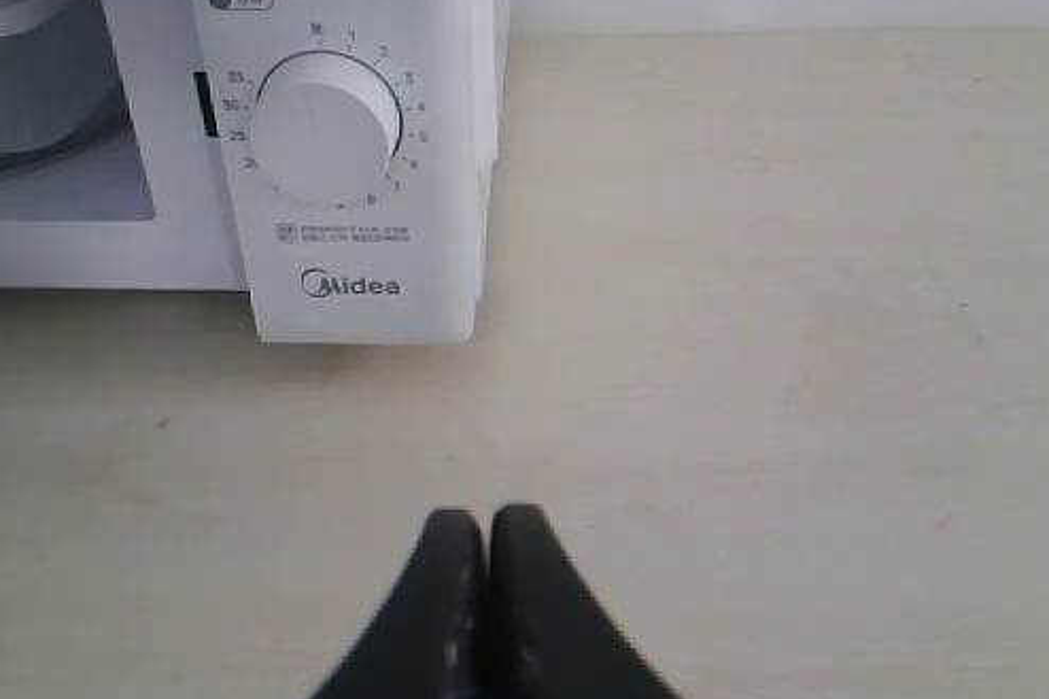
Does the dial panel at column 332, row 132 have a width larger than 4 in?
no
